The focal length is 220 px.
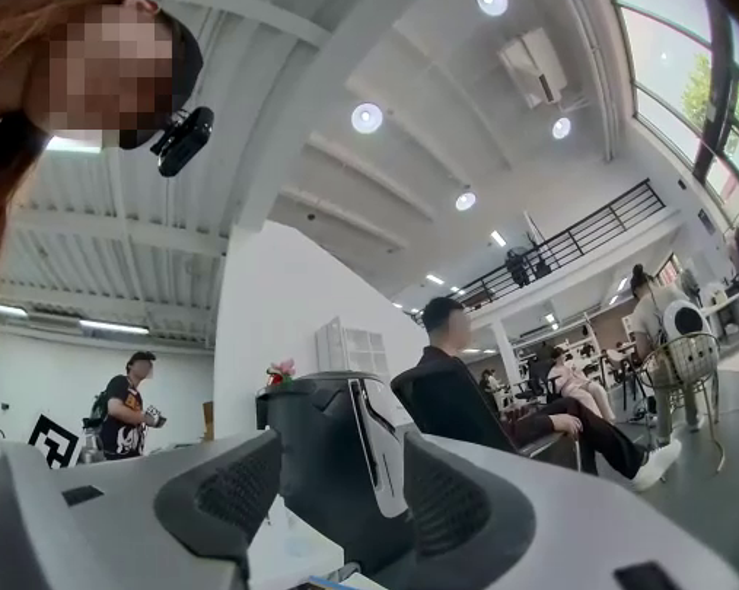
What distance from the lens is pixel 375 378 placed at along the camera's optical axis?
1272 millimetres

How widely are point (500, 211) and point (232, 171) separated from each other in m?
6.517

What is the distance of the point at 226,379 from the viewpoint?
43.34 inches

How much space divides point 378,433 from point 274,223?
3.182 meters

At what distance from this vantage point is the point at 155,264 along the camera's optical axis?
1940 millimetres

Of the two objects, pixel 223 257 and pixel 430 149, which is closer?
pixel 223 257

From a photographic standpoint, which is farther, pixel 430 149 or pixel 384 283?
pixel 384 283

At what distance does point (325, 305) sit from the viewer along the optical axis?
3012mm

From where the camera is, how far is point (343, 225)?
6.329 m

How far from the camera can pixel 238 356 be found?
3.986 feet

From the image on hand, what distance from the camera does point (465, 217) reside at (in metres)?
6.374

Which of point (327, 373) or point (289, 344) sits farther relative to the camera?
point (289, 344)

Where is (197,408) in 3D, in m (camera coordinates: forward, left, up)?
(3.154, 3.322, -2.166)

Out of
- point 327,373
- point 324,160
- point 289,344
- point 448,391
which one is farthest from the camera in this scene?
point 324,160

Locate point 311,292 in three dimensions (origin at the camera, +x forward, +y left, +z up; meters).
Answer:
(2.960, 0.794, 0.048)

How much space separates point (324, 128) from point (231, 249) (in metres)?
4.268

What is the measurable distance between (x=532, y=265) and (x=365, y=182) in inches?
193.73

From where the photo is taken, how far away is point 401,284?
787.3 centimetres

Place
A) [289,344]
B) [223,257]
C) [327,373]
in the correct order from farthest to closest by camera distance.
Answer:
1. [289,344]
2. [223,257]
3. [327,373]

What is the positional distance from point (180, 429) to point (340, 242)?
637.7 cm

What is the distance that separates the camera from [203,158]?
1.287 m

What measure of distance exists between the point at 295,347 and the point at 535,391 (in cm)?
462.6

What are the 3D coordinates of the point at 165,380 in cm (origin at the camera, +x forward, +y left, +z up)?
(299.8, 394.5, -158.9)
